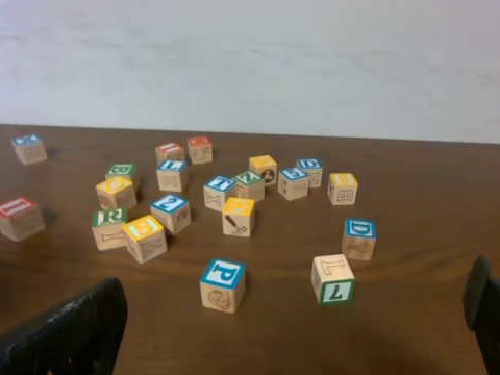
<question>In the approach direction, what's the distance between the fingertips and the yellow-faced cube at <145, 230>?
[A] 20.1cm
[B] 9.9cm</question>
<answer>A</answer>
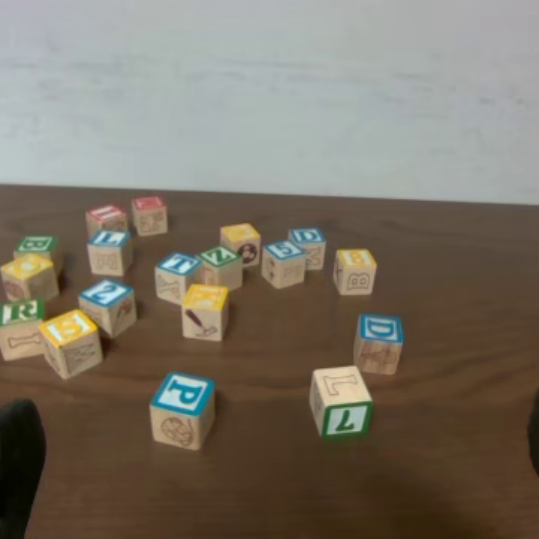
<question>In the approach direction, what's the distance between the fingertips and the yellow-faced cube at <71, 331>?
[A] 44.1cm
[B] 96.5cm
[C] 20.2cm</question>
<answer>C</answer>
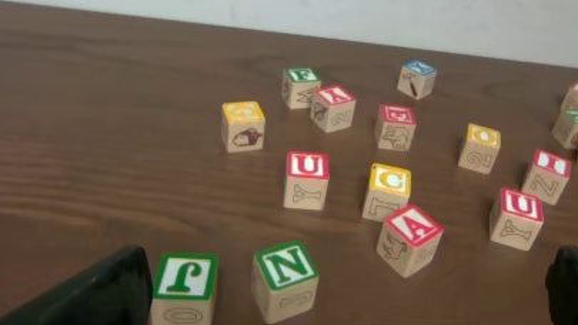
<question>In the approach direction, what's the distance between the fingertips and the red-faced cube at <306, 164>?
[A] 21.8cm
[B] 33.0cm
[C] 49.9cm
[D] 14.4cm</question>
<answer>A</answer>
